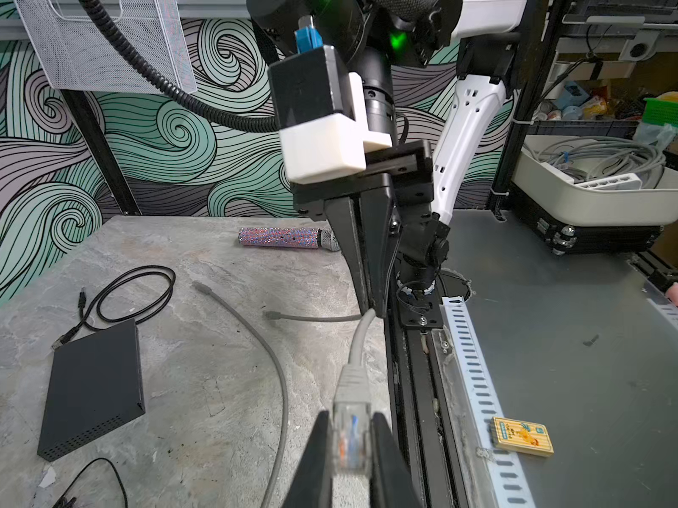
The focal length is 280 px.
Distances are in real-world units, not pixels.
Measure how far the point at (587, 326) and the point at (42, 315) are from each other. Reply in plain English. The vector from the point at (587, 326) to the point at (42, 315) has a length of 95.0 centimetres.
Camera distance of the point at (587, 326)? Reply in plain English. The depth of the point at (587, 326) is 46.2 centimetres.
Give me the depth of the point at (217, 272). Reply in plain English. The estimated depth of the point at (217, 272) from the camera is 59.8 centimetres.
